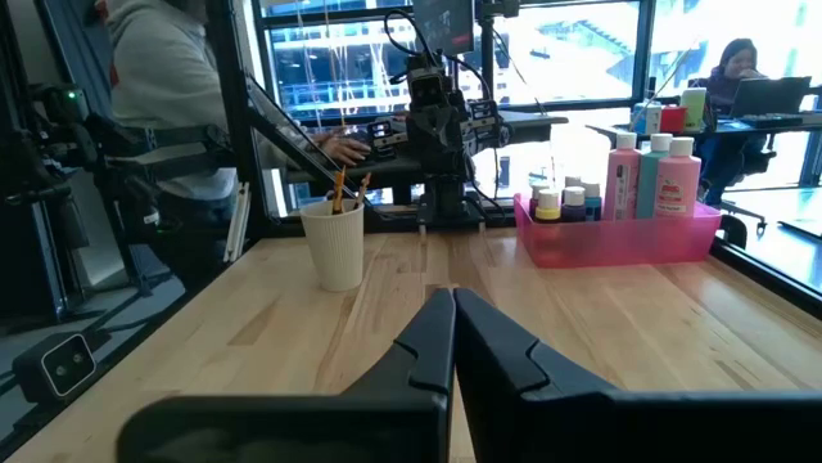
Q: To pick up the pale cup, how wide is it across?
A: 69 mm or so.
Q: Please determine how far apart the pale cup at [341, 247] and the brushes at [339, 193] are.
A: That's roughly 69 mm.
